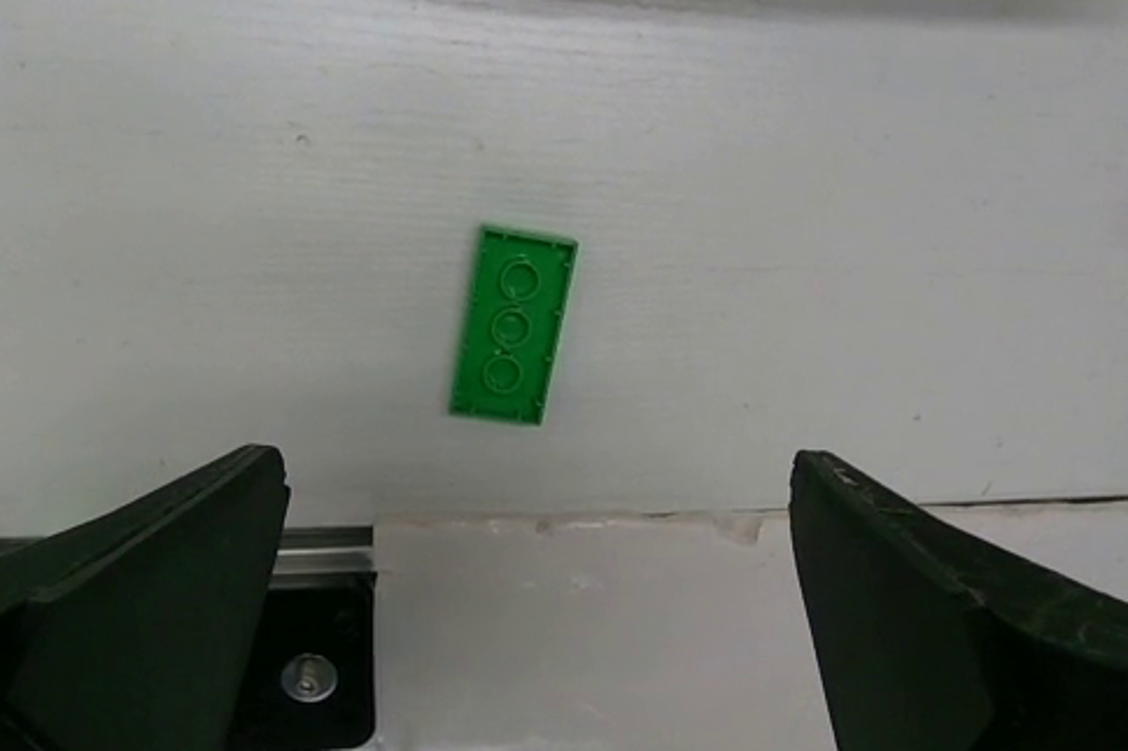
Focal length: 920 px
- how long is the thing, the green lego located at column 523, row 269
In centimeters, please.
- 6.4 centimeters
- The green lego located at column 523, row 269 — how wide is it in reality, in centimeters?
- 3.0 centimeters
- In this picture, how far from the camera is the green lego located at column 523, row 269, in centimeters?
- 30.1 centimeters
